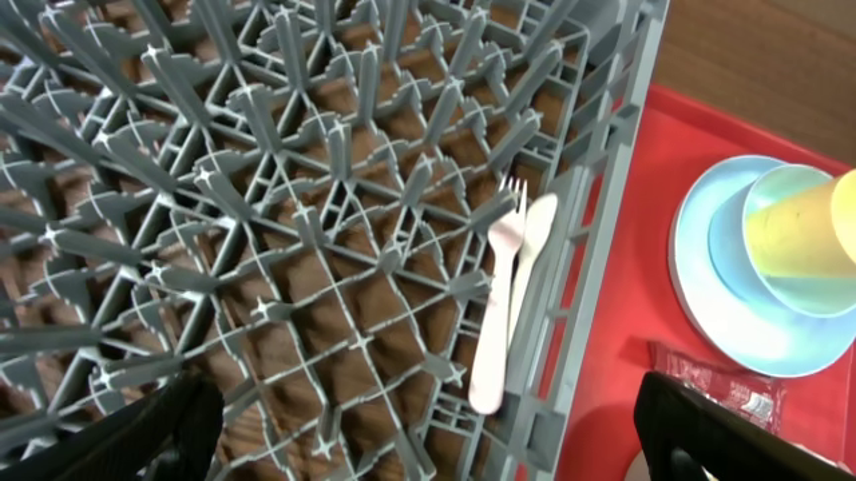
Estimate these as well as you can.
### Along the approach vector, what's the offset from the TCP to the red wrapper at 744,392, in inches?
7.2 inches

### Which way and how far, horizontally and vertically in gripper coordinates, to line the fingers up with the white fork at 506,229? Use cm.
right 5.5 centimeters, down 5.4 centimeters

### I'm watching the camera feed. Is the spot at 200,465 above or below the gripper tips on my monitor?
below

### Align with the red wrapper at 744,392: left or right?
right

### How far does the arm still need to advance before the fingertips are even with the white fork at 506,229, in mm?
207 millimeters

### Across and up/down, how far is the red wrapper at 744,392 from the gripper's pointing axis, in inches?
right 9.9 inches, down 7.3 inches

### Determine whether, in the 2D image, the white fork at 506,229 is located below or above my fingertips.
above

